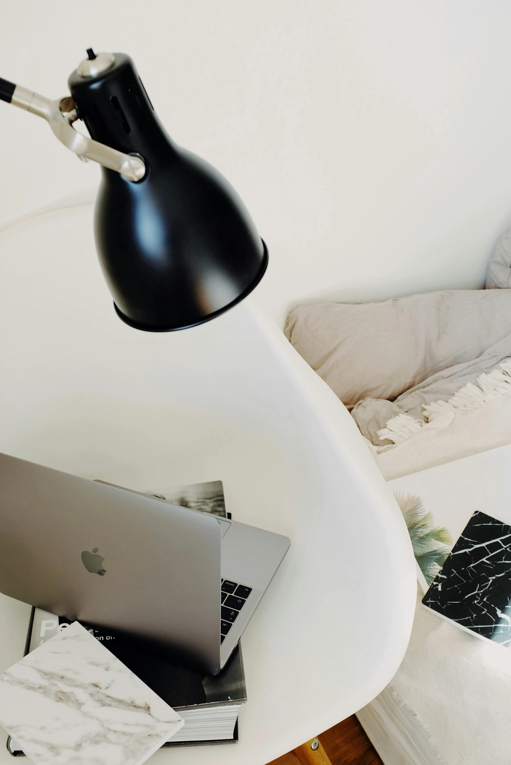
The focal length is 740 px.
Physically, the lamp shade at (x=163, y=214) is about 19.0 centimetres in length.
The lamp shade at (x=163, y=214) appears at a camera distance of 50.6 centimetres.
